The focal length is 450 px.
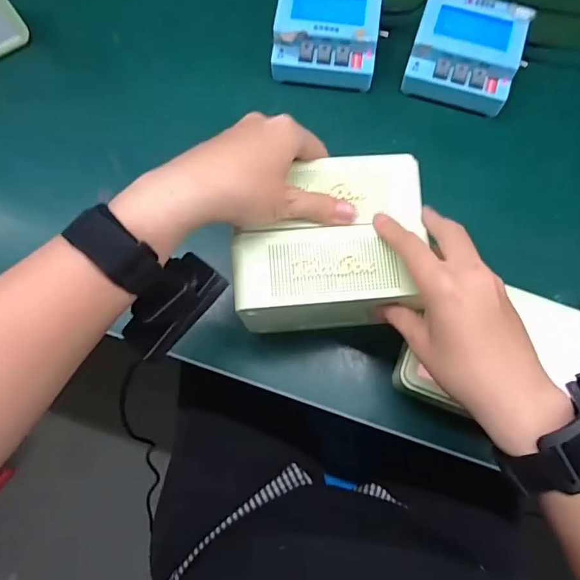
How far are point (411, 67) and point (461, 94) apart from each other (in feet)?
0.184

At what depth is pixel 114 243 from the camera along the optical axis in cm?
24.2

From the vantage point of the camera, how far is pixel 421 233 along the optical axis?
0.313 m

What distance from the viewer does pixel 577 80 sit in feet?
1.482

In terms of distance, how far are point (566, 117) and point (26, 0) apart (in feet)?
1.939

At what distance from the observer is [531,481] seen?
0.244 meters

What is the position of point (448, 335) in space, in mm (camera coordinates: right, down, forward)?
(93, 27, 261)

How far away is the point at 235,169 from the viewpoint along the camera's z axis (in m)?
0.268

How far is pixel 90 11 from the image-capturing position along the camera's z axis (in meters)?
0.561

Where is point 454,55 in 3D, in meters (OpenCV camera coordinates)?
(0.159, -0.225, 0.431)

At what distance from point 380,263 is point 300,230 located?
0.199ft

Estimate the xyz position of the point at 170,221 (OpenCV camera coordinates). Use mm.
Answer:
(-64, -37, 251)

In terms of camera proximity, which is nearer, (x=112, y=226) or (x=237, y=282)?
(x=112, y=226)

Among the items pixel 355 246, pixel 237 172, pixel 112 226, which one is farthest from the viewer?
pixel 355 246

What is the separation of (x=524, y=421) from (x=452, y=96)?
0.335 meters

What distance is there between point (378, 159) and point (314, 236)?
7.8cm

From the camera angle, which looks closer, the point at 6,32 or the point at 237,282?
the point at 237,282

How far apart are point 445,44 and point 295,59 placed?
0.145 metres

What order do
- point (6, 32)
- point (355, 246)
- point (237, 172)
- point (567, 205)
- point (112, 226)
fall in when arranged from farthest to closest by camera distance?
1. point (6, 32)
2. point (567, 205)
3. point (355, 246)
4. point (237, 172)
5. point (112, 226)

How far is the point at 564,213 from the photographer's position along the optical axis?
431mm

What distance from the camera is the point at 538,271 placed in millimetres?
419

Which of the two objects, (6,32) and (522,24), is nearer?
(522,24)

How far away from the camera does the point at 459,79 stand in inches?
17.13
